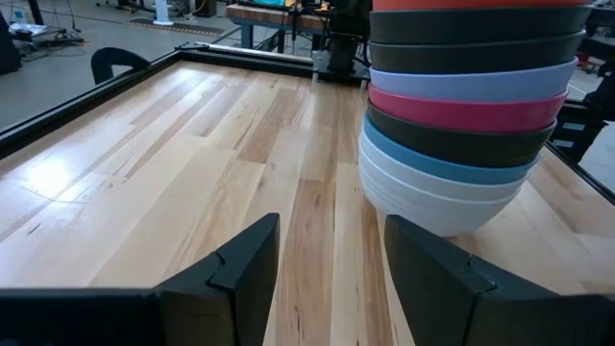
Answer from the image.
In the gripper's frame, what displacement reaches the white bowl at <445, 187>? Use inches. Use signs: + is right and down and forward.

3.4, 1.1, 4.3

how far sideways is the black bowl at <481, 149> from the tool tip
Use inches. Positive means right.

4.2

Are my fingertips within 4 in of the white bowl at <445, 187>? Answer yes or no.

No.

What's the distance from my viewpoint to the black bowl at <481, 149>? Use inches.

8.3

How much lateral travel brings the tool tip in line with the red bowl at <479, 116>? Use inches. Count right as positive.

3.9

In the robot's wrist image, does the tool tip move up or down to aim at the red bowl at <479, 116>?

up

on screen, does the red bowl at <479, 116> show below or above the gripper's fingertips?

Above.

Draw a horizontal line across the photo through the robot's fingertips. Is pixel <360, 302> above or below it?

Below.

